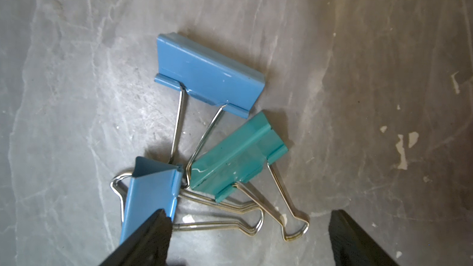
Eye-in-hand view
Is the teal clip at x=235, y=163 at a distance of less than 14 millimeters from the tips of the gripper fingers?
No
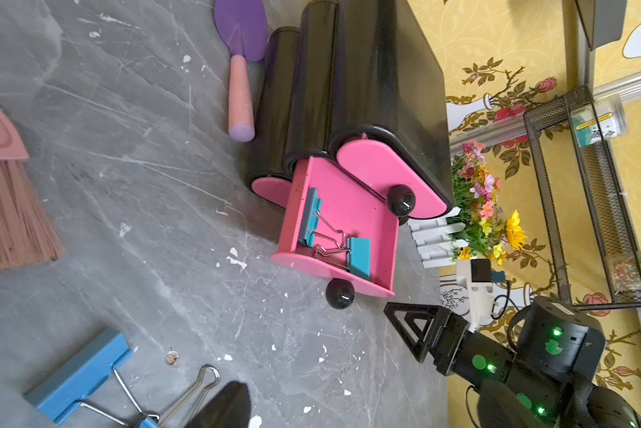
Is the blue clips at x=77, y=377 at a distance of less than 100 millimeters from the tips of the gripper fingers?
No
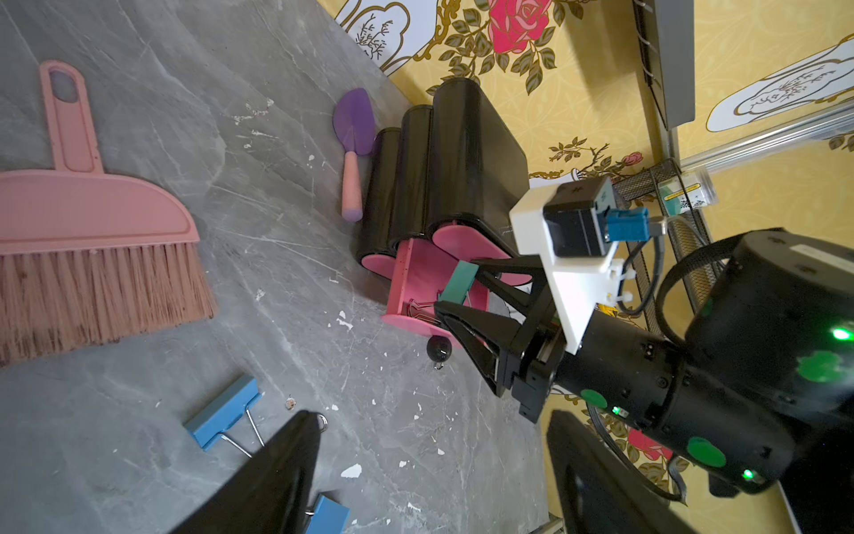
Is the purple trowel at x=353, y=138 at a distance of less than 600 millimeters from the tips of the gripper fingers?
Yes
